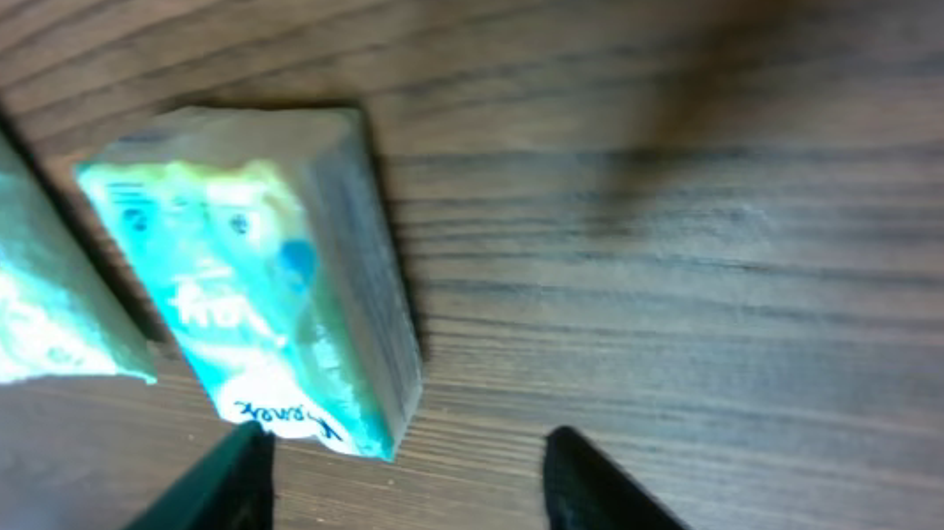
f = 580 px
Need the wipes packet located at (230, 193)'s length.
(A) 3.2 centimeters (B) 4.8 centimeters (C) 7.1 centimeters
C
Set the gripper width for the wipes packet located at (230, 193): how wide is it?
(A) 4.8 centimeters (B) 11.8 centimeters (C) 7.5 centimeters
A
